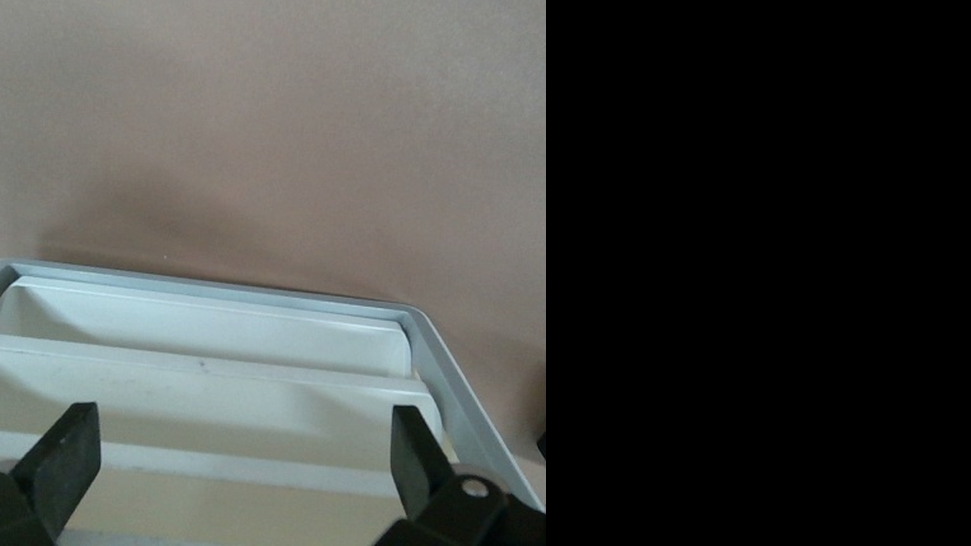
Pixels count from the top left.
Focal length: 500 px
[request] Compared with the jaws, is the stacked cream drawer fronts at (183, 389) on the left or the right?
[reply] My answer: left.
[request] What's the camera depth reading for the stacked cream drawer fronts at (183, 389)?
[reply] The camera is 25.3 cm from the stacked cream drawer fronts at (183, 389).
